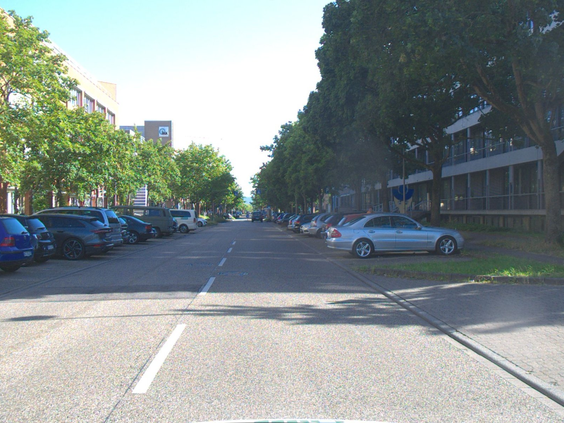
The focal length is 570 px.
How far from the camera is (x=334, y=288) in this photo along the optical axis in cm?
1194

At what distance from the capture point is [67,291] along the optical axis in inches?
452

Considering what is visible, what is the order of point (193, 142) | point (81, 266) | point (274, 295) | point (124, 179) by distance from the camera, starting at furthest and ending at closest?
point (193, 142)
point (124, 179)
point (81, 266)
point (274, 295)

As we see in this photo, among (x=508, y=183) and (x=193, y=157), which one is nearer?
(x=508, y=183)

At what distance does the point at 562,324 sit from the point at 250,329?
4.12 metres

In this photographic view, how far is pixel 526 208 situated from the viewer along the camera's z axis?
122 feet

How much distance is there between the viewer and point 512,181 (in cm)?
3908

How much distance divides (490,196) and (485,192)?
11.5 ft

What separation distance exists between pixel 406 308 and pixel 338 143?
24462 millimetres

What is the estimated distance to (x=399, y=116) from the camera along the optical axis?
19953 mm

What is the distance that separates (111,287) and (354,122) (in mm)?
13516

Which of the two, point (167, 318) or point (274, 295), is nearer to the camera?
point (167, 318)

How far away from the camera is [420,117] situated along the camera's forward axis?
74.6 ft

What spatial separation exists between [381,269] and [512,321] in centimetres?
646

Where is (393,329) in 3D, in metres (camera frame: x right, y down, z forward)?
(1.51, 1.52, 7.75)

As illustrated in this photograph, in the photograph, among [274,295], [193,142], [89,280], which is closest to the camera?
[274,295]

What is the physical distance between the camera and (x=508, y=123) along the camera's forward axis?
23.5 m

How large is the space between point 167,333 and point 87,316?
82.5 inches

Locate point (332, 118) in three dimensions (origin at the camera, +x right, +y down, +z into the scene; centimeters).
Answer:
(244, -425, 2752)

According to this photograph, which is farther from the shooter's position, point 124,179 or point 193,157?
point 193,157

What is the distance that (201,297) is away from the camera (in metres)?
10.4

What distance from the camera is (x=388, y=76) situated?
55.2 feet

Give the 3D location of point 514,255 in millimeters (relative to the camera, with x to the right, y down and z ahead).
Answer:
(6697, 1200, 16536)
